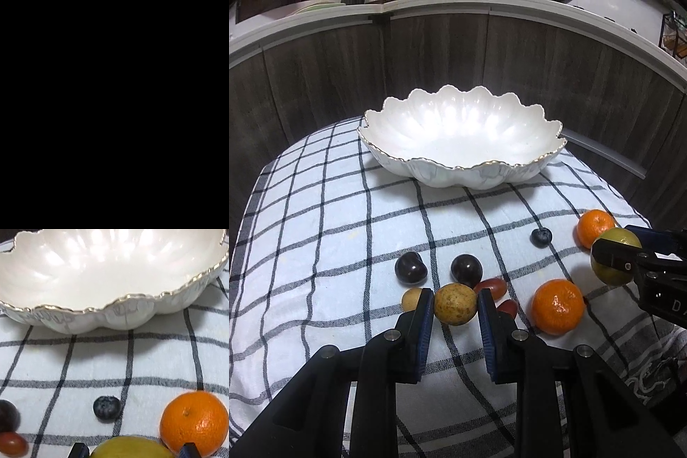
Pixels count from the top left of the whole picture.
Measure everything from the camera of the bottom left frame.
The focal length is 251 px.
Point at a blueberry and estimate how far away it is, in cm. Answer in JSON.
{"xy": [107, 408], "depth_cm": 18.5}
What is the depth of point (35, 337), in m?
0.256
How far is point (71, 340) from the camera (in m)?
0.249
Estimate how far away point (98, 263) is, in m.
0.325
